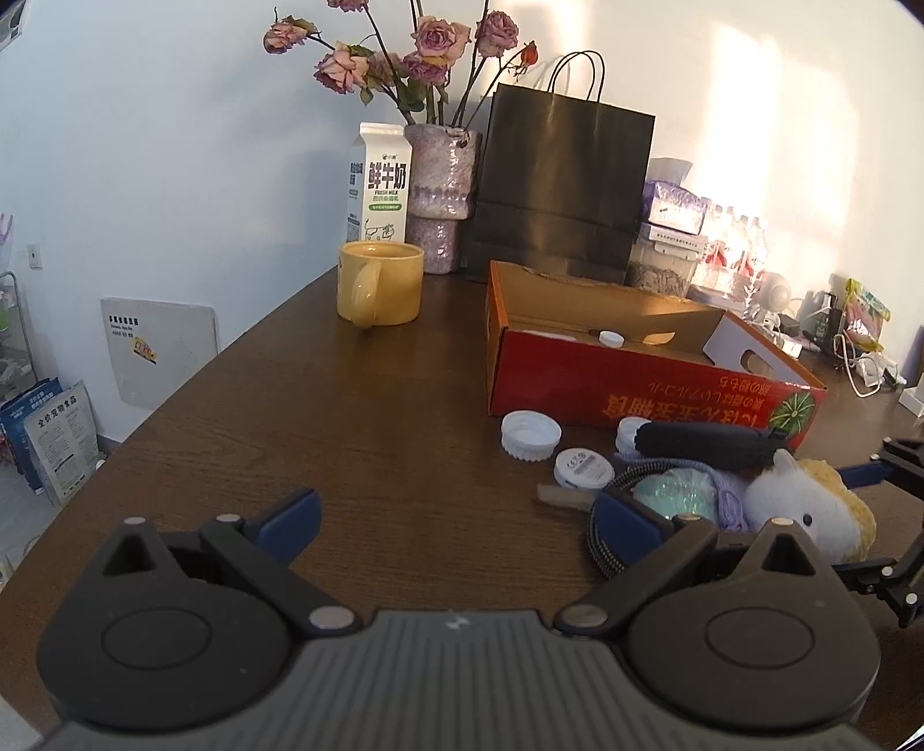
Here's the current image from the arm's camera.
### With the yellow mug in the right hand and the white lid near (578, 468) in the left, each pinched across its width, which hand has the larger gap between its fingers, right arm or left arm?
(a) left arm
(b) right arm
b

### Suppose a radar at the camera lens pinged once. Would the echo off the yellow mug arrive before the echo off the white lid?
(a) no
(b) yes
a

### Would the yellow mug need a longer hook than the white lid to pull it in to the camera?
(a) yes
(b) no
a

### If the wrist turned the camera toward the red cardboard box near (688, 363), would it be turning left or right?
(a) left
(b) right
b

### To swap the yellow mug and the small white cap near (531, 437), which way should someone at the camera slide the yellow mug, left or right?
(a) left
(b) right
b

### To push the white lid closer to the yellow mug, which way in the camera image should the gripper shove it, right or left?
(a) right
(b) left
b

